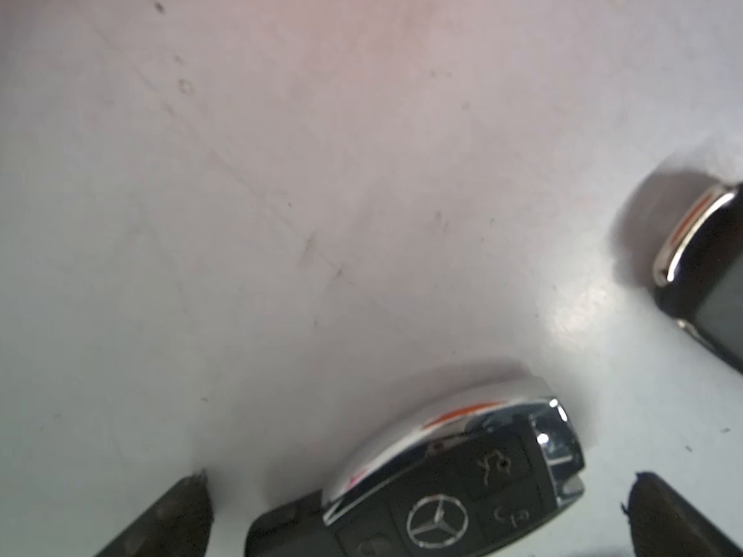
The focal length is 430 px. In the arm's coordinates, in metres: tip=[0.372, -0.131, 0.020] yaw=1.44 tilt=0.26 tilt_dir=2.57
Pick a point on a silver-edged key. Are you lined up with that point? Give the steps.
Silver-edged key: at (433, 500)
Where the gripper would land: (406, 490)
Offset right in the picture ~ 0.005 m
Offset up in the picture ~ 0.003 m
Picture right, in the arm's axes = (cos(yaw), sin(yaw)) = (cos(1.44), sin(1.44)) = (0.130, 0.991)
Picture up, in the arm's axes = (-sin(yaw), cos(yaw)) = (-0.991, 0.130)
Move = offset right * picture right + offset up * picture up = 0.005 * (0.130, 0.991) + 0.003 * (-0.991, 0.130) = (-0.002, 0.005) m
Goal = tip + move = (0.372, -0.131) + (-0.002, 0.005) = (0.370, -0.126) m
Distance to move = sqrt((-0.002)**2 + 0.005**2) = 0.005 m
Lined up (within 0.02 m)? 0.005 < 0.02, so yes
